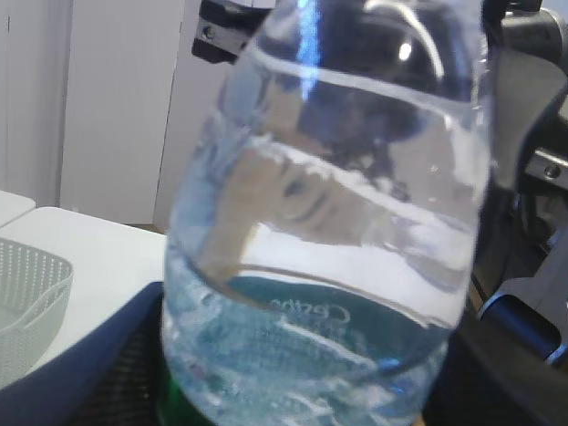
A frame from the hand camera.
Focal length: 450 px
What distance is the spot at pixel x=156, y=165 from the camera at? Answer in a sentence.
The camera sees the spot at pixel x=156, y=165 at a depth of 209.5 centimeters.
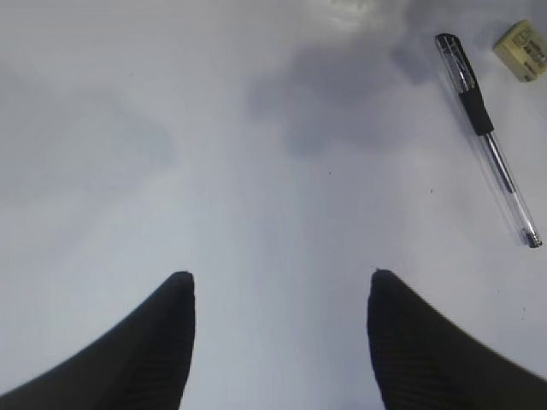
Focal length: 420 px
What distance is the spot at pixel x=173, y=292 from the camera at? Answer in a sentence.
The camera sees the spot at pixel x=173, y=292 at a depth of 10.3 centimeters.
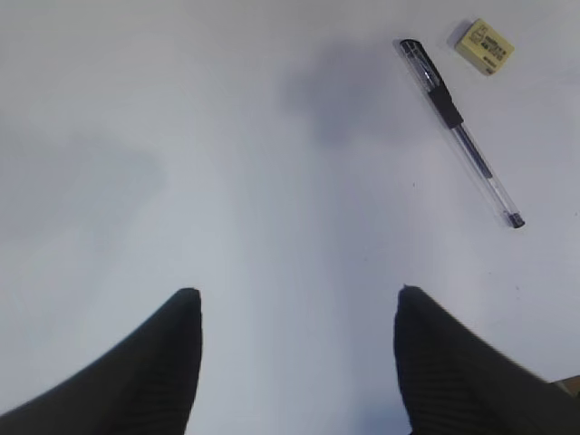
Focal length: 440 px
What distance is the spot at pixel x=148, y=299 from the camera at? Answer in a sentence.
The camera sees the spot at pixel x=148, y=299 at a depth of 29.6 centimeters.
